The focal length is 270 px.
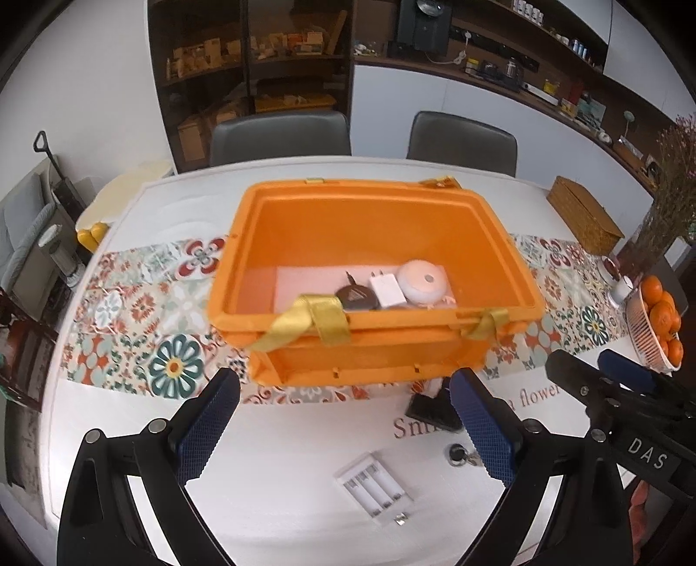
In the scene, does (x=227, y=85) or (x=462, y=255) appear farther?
(x=227, y=85)

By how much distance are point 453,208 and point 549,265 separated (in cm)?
33.3

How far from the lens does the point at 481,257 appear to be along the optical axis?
0.956 feet

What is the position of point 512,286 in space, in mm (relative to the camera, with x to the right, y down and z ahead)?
(170, -10, 233)

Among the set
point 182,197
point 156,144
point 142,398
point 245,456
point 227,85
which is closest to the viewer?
point 245,456

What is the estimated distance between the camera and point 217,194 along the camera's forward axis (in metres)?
0.52

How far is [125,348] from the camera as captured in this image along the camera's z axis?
0.30 meters

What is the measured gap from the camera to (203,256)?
0.41m

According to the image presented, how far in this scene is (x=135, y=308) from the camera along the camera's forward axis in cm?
34.0

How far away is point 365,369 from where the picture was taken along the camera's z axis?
296 millimetres

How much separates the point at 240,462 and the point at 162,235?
0.45 meters

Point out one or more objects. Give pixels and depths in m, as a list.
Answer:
- matt pale pink liner [305, 283]: 0.369 m

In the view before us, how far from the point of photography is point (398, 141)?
1.01 m

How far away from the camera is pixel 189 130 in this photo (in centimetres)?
94.4

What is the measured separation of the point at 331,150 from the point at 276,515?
2.451 feet

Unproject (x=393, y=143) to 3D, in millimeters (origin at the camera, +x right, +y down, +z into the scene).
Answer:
(209, -662, 1010)

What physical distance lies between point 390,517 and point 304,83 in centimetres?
166.6

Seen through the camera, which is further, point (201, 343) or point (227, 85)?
point (227, 85)
